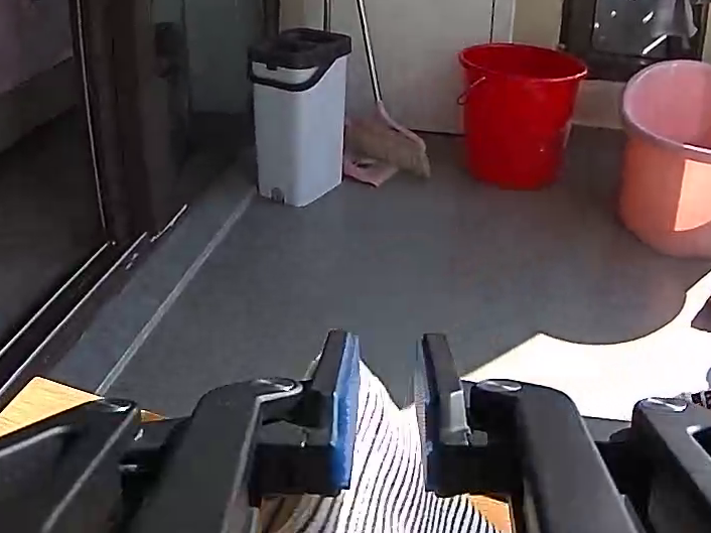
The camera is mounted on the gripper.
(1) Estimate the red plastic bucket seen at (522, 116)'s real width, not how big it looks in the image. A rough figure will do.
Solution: The real-world width of the red plastic bucket seen at (522, 116) is close to 11 in.
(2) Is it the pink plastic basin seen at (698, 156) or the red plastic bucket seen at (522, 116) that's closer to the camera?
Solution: Between the pink plastic basin seen at (698, 156) and the red plastic bucket seen at (522, 116), the one that comes first in depth is the pink plastic basin.
